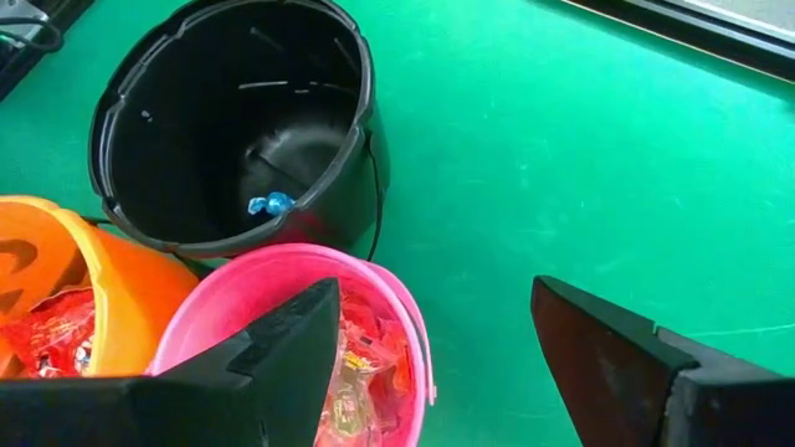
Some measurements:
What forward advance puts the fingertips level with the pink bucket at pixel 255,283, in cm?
Roughly 11.5 centimetres.

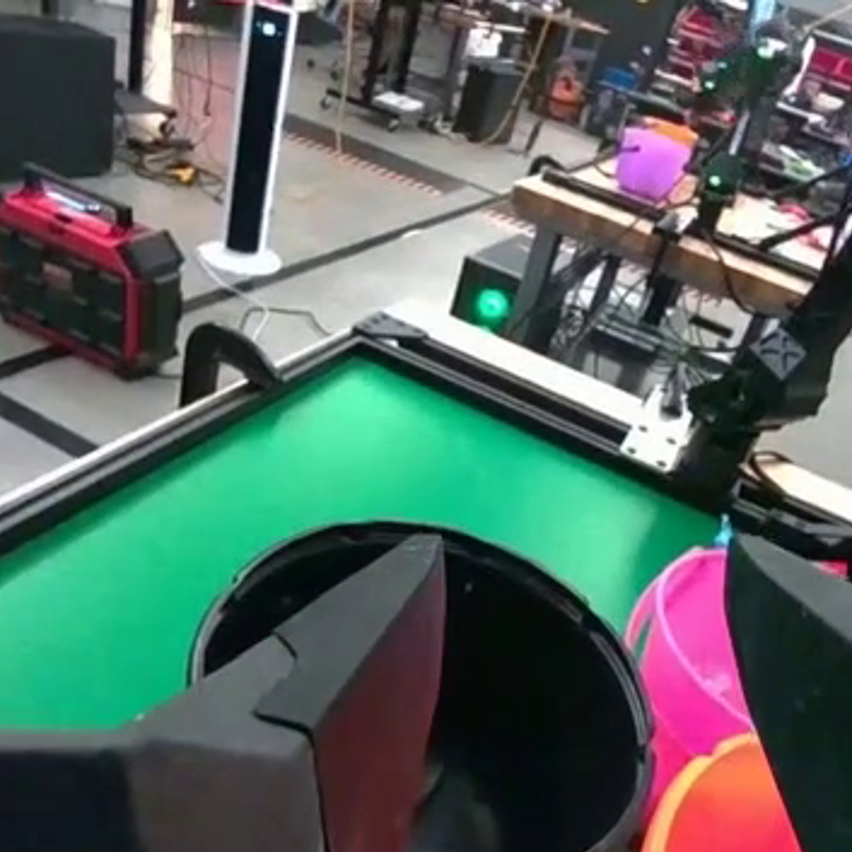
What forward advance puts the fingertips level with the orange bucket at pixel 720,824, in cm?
Roughly 14.3 centimetres.

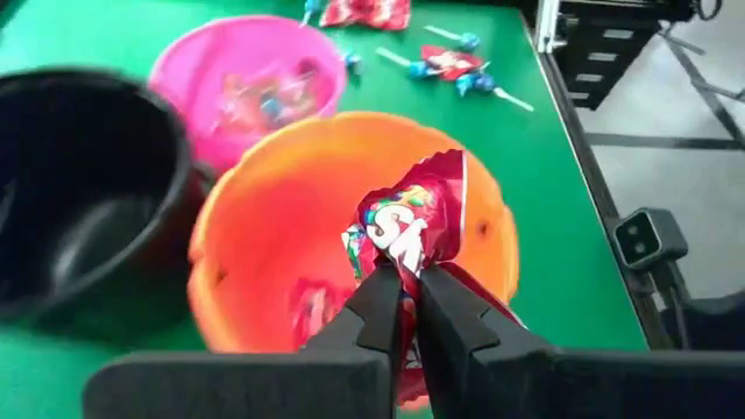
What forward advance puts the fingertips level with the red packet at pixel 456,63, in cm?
Roughly 42.3 centimetres.

